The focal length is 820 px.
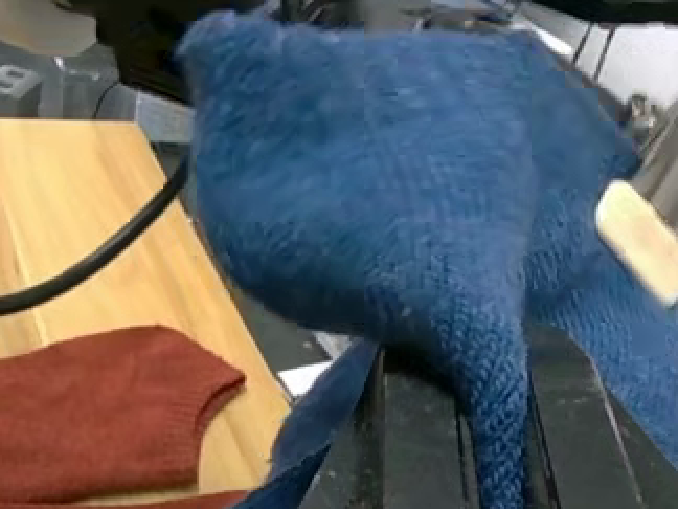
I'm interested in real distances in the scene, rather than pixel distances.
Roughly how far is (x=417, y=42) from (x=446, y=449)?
0.184 ft

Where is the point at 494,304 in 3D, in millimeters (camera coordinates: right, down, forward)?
(15, 5, 78)

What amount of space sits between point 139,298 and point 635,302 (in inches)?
13.51

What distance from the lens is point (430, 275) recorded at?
79 mm

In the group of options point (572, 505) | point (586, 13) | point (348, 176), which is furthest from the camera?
point (586, 13)

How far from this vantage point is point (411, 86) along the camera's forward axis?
9.9cm

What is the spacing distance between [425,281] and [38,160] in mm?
473

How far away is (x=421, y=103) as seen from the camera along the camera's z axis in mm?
98

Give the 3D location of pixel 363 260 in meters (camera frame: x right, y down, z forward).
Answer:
(0.003, 0.001, 0.083)

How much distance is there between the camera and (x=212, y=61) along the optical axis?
0.097 m

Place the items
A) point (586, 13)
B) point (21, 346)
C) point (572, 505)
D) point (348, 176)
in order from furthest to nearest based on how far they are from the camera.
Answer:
1. point (21, 346)
2. point (586, 13)
3. point (348, 176)
4. point (572, 505)

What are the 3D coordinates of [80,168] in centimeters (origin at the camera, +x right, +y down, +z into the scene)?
(-15.8, -5.3, 51.4)

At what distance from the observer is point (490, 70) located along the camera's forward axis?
0.108 metres

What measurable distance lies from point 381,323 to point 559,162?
0.047 metres

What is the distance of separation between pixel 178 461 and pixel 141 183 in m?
0.222

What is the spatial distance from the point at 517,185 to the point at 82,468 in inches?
11.26

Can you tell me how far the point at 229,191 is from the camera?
9.2 centimetres

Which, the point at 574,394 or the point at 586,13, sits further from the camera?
the point at 586,13

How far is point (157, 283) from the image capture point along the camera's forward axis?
441 millimetres

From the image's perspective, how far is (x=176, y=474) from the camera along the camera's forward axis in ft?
1.135

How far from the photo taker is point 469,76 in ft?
0.344

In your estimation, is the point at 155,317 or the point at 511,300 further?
the point at 155,317

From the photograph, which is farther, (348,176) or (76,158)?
(76,158)
